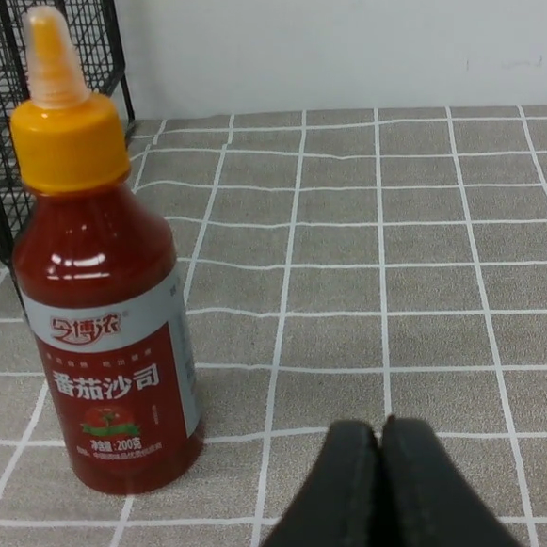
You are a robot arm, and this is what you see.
> What gripper opening do I need for the red sauce bottle?
a: 5.1 centimeters
b: 2.9 centimeters
a
